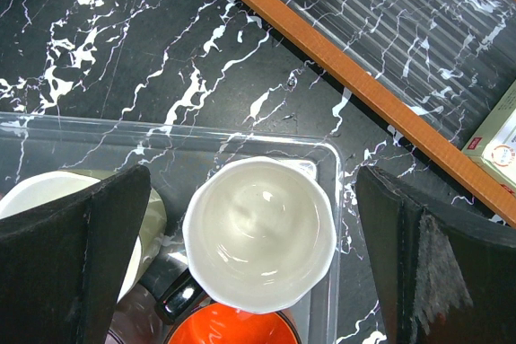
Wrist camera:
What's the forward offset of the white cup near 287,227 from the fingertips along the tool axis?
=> Approximately 1.2 centimetres.
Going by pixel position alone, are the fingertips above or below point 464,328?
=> Above.
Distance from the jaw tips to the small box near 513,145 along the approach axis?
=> Approximately 8.3 centimetres.
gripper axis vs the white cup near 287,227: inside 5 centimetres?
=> Nope.
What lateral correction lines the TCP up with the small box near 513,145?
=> 20.3 centimetres right.
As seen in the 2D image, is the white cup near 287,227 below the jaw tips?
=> Yep.
